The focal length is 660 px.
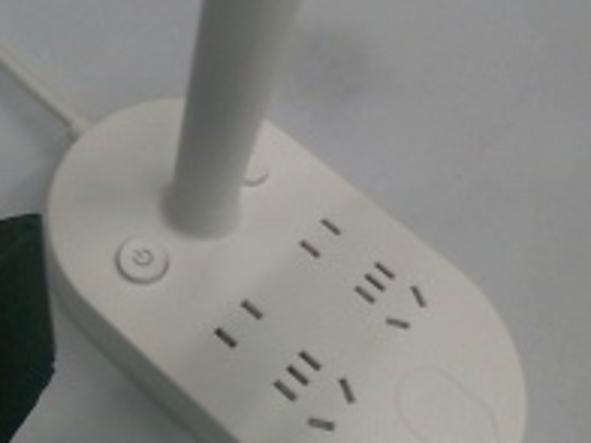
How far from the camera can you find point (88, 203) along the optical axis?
8.34 inches

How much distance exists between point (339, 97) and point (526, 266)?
112mm

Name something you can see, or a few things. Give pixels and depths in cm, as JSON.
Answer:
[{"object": "round power button", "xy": [143, 260], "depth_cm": 20.4}, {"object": "upright stem", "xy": [227, 82], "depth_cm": 15.6}]

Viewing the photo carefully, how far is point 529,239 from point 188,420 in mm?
170

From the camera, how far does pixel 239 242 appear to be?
21.8 centimetres

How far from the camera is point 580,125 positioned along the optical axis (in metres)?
0.338

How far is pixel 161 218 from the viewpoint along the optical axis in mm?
215

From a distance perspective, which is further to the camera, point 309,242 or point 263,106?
point 309,242

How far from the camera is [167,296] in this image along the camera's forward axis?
203 mm

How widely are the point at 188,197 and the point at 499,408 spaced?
0.391ft

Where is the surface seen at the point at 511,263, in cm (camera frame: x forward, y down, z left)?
(28.2, 1.8, -9.2)

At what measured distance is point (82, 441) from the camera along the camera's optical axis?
0.205 m

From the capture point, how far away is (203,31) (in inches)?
5.81

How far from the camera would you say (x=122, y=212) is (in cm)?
21.3

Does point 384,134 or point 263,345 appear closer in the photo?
point 263,345

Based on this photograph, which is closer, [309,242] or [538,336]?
[309,242]

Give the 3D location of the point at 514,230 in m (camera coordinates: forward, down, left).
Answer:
(0.292, 0.004, -0.096)

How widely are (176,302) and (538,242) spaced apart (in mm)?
170
